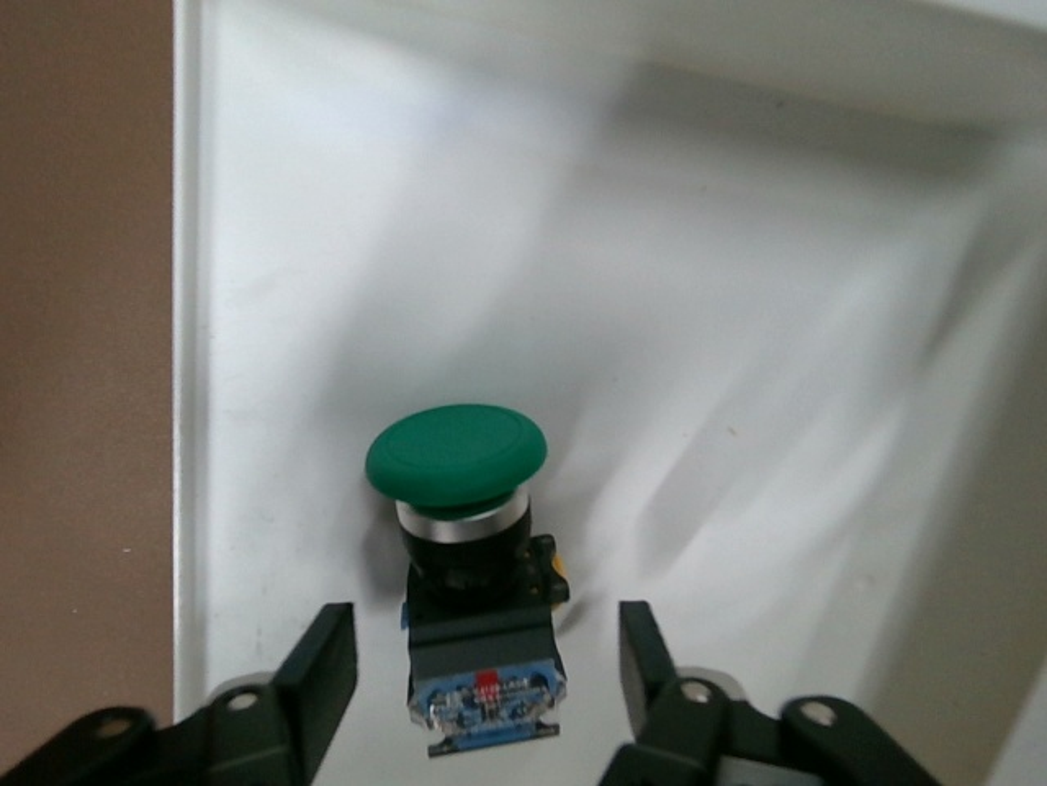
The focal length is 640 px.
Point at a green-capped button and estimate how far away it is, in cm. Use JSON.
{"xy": [452, 457], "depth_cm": 13.7}
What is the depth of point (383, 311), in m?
0.152
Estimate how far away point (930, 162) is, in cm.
16.0
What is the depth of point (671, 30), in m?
0.139
